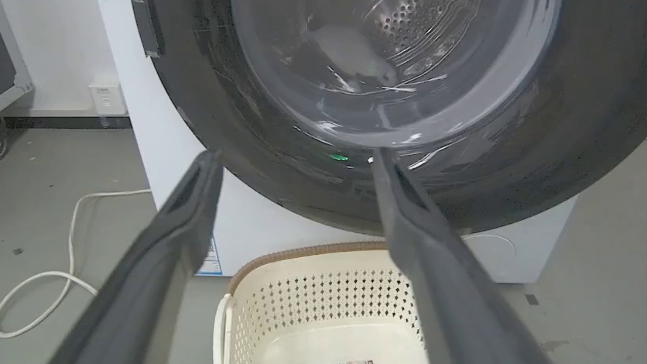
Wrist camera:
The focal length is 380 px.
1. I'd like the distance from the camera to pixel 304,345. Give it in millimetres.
609
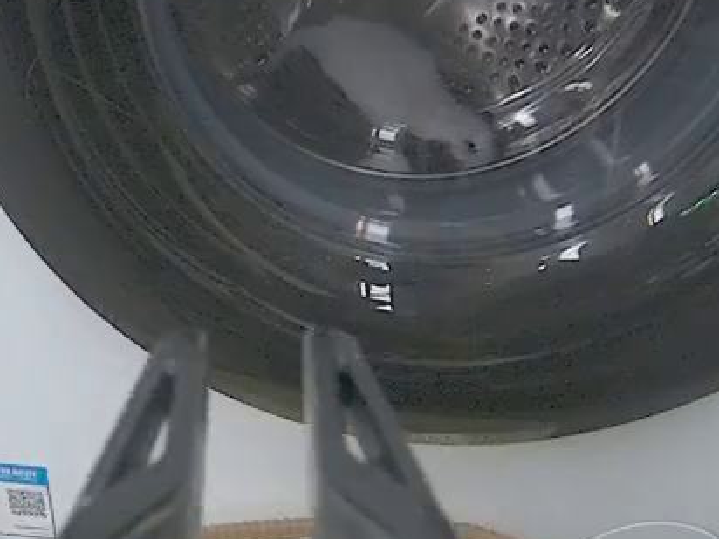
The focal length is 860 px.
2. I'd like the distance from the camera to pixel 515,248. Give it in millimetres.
472
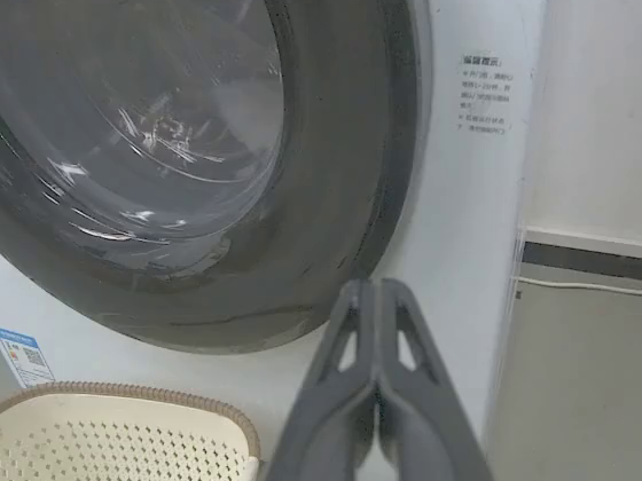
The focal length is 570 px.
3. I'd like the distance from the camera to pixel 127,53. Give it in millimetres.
480
